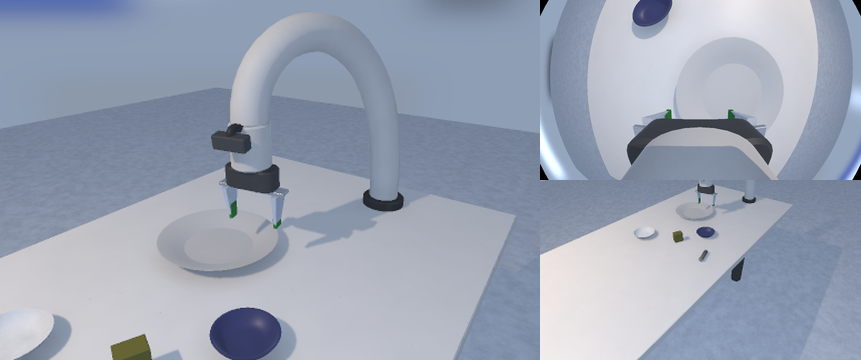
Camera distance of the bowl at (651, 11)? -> 18.4 cm from the camera.
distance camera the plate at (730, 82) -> The depth is 20.5 cm.
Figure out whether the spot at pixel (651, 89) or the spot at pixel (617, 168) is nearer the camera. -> The closer one is the spot at pixel (651, 89).
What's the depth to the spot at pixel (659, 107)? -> Its depth is about 21.9 cm.
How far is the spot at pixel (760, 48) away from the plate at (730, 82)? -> 8.9 cm or so.
